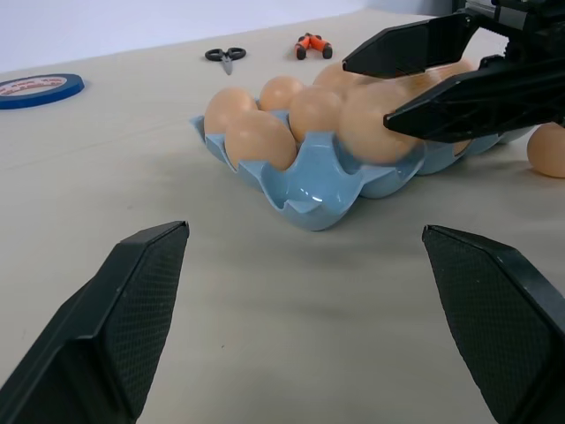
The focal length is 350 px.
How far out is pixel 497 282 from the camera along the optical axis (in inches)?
2.77

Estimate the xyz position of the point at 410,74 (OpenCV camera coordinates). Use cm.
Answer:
(7.7, -8.2, 20.5)

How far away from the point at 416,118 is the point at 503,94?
0.116 feet

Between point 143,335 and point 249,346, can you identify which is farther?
point 249,346

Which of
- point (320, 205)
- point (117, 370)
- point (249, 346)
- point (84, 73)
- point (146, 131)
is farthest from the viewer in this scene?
point (84, 73)

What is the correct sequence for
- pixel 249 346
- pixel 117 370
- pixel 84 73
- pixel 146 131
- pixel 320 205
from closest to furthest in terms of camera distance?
pixel 117 370, pixel 249 346, pixel 320 205, pixel 146 131, pixel 84 73

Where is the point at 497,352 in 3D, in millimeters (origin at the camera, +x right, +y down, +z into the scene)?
(44, 28, 69)

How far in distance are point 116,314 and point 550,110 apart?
0.174 metres

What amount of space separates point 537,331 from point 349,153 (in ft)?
0.525

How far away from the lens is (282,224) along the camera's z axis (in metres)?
0.221

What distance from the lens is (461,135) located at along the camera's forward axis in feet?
0.520

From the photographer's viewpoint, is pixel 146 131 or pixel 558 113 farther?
pixel 146 131

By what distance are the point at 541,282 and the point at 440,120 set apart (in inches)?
4.26

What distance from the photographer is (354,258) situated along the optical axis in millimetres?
193

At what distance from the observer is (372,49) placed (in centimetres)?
20.3

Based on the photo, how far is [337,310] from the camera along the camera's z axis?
0.155 metres

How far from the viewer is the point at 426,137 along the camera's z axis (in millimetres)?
166

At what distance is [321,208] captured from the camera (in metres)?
0.186

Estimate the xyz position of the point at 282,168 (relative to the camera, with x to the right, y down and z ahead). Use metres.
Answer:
(0.001, -0.026, 0.207)

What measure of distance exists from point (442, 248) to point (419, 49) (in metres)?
0.147

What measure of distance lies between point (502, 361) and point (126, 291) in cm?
7.4

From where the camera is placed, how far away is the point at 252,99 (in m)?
0.245
